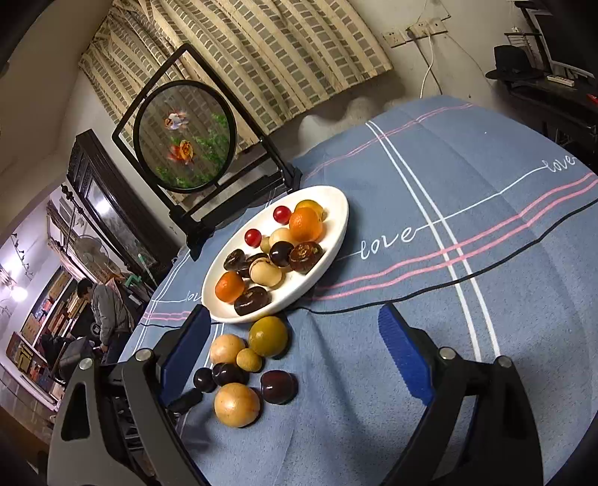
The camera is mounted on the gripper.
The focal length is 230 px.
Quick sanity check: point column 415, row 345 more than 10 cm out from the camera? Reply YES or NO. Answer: NO
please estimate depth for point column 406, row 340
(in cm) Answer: 8.0 cm
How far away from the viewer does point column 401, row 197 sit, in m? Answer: 0.255 m
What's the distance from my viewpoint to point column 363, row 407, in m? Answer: 0.123 m
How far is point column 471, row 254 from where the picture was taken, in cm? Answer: 14.9 cm
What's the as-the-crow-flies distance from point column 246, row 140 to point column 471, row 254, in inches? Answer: 39.7 in
